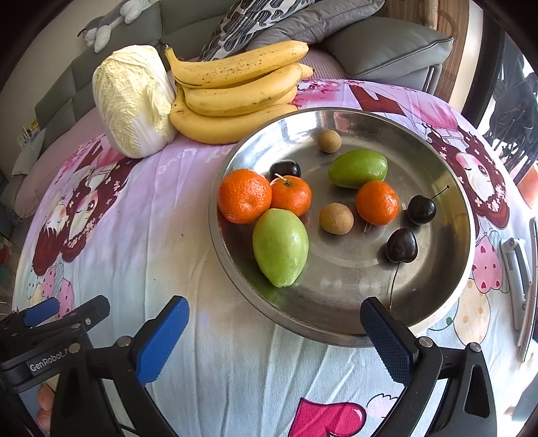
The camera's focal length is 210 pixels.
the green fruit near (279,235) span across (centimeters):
4
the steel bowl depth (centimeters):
15
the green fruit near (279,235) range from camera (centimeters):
13
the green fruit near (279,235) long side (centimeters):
5
